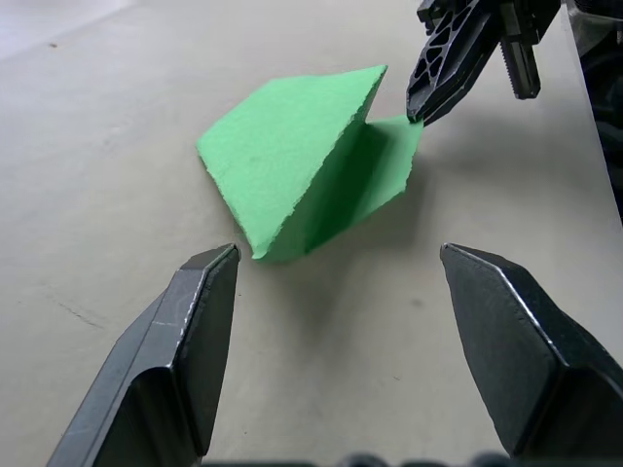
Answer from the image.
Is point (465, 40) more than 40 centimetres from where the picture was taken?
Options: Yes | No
No

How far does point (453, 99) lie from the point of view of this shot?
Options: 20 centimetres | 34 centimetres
20 centimetres

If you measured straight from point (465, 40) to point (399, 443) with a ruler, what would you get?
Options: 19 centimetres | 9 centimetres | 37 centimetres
19 centimetres

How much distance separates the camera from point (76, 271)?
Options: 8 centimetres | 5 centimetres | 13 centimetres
13 centimetres

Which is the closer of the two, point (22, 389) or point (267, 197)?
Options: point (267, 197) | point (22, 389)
point (22, 389)

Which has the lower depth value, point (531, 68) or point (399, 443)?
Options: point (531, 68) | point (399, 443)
point (399, 443)

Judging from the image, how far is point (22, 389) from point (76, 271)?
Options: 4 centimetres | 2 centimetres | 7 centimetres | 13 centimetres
4 centimetres

